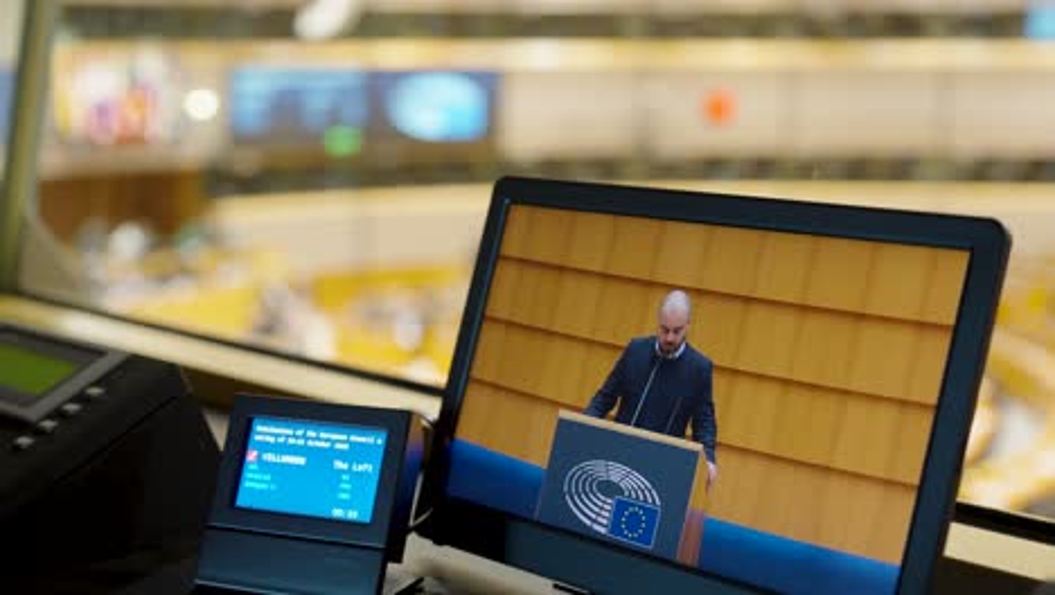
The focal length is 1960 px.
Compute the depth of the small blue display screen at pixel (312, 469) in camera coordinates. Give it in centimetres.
about 159.3 centimetres
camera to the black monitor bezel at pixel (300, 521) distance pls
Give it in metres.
about 1.587 metres
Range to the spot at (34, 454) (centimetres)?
about 163.5 centimetres
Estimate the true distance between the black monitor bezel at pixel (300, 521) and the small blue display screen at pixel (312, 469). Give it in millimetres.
about 43 millimetres
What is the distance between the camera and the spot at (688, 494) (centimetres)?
about 148.9 centimetres
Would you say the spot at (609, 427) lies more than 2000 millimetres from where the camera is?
nope
